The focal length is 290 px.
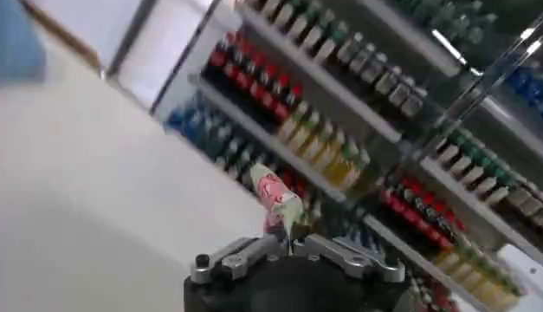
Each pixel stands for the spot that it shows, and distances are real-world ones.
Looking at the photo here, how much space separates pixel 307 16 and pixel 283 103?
366 mm

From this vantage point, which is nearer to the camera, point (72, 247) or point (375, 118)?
point (72, 247)

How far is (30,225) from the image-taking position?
275 mm

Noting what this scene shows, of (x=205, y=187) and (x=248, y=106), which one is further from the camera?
(x=248, y=106)

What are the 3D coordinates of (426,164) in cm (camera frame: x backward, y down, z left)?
(-123.8, 3.6, -67.4)

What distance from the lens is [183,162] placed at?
1.757ft

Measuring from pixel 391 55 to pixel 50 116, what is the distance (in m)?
1.442

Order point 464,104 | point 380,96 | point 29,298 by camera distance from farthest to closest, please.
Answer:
point 380,96 → point 464,104 → point 29,298

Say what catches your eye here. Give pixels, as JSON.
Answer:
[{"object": "shirt", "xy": [279, 200]}]

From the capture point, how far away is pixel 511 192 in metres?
1.263

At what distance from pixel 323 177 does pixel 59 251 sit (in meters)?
1.137

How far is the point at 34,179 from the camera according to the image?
0.314 m

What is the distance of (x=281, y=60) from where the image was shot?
147.7 cm

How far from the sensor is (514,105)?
1.217 metres

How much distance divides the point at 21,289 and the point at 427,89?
4.927ft

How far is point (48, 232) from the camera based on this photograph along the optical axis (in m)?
0.281

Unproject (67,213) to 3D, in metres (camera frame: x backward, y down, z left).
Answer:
(-0.308, 0.063, 0.223)

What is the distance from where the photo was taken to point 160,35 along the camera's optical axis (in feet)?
6.197
